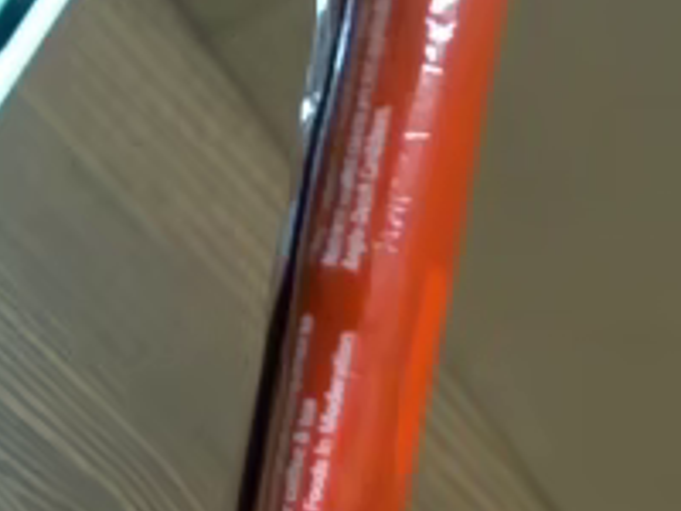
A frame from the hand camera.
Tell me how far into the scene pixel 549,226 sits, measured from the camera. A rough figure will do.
Roughly 16 inches.
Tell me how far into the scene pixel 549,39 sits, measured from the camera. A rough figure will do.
Roughly 14 inches.
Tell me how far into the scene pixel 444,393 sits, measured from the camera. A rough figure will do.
Roughly 18 inches.
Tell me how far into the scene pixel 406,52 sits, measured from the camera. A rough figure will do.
Roughly 3 inches.
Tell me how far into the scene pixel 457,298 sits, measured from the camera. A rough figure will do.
Roughly 18 inches.
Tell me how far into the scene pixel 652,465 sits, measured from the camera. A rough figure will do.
Roughly 18 inches.
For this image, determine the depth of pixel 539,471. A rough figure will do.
Pixel 539,471 sits about 20 inches away.
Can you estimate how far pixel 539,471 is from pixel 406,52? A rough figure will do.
18 inches
